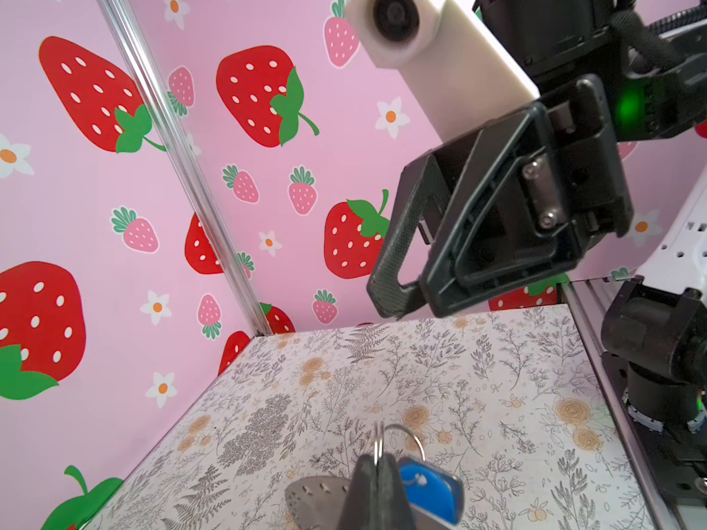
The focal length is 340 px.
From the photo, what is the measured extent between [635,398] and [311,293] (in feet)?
2.12

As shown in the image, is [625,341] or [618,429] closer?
[625,341]

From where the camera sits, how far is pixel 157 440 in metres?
0.66

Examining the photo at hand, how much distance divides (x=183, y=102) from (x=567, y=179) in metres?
0.81

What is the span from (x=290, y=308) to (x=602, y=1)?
805 millimetres

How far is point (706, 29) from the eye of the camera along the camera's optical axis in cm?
21.8

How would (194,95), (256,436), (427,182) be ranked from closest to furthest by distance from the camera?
(427,182)
(256,436)
(194,95)

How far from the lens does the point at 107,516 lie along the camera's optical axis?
517mm

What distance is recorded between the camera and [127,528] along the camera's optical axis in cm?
48.4

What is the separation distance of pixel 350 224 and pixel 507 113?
1.958ft

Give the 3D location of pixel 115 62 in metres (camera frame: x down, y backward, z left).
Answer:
(-0.366, -0.711, 0.457)

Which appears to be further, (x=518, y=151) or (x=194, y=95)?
(x=194, y=95)

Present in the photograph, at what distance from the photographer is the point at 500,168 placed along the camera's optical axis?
0.420ft

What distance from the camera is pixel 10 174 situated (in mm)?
546

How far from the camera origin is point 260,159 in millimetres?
750

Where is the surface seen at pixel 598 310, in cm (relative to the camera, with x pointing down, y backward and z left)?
(7.1, -53.6, -40.6)

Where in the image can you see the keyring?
(435, 489)

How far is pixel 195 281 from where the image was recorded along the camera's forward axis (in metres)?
0.80
